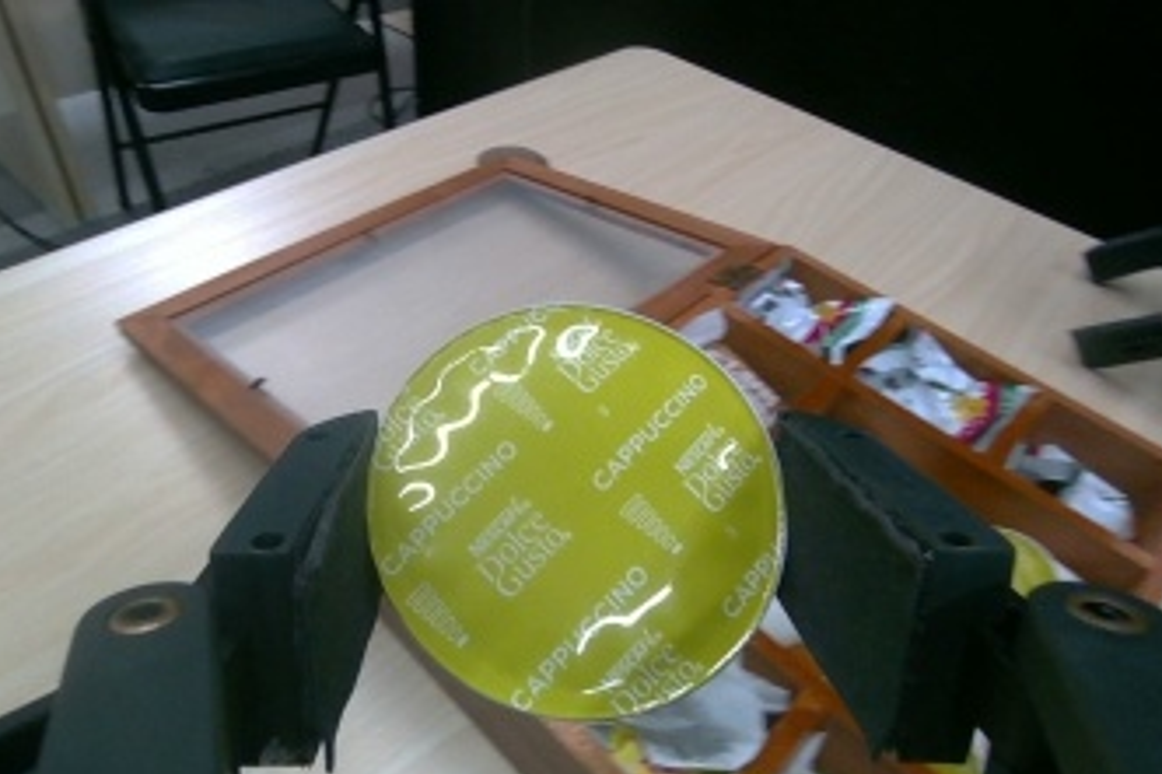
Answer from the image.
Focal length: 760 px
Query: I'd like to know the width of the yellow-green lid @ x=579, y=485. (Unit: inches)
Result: Looks like 1.9 in.
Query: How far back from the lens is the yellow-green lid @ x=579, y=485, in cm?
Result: The camera is 9.1 cm from the yellow-green lid @ x=579, y=485.
